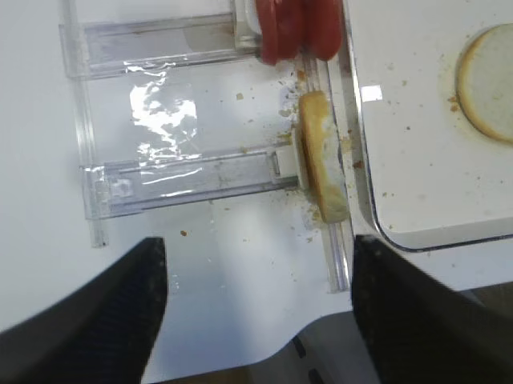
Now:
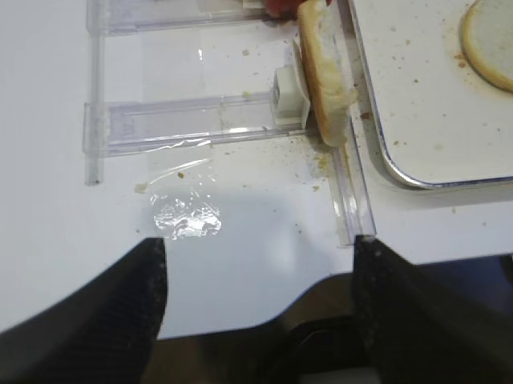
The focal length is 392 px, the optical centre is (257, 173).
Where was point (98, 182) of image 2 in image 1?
[104, 244]
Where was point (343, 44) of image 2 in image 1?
[339, 84]
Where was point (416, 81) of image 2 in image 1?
[408, 128]
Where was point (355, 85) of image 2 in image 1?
[350, 131]
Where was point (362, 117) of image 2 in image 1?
[354, 166]
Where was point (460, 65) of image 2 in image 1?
[452, 109]
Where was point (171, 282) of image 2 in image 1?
[185, 332]
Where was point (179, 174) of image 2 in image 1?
[182, 232]
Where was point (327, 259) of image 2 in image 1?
[318, 304]
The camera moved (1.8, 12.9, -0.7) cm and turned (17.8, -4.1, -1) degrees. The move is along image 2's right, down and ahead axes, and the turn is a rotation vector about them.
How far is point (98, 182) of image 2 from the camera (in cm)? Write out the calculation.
Same point in image 1: (104, 244)
Lens distortion: small
Without the rotation = (104, 244) rotated by (-17.8, 4.1, 1) degrees = (118, 375)
Shift in y = 375 − 182 = 193 px
Pixels from centre = 375 − 173 = 202 px
Depth = (focal length × move down − pixels from centre × move ahead) / shift = (392 × 12.9 − 202 × (-0.7)) / 193 = (5056.8 − (-141.4)) / 193 = 5198.2 / 193 = 26.9 cm
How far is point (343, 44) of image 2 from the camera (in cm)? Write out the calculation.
Same point in image 1: (339, 84)
Lens distortion: small
Without the rotation = (339, 84) rotated by (-17.8, 4.1, 1) degrees = (367, 209)
Shift in y = 209 − 44 = 165 px
Pixels from centre = 209 − 173 = 36 px
Depth = (focal length × move down − pixels from centre × move ahead) / shift = (392 × 12.9 − 36 × (-0.7)) / 165 = (5056.8 − (-25.2)) / 165 = 5082 / 165 = 30.8 cm
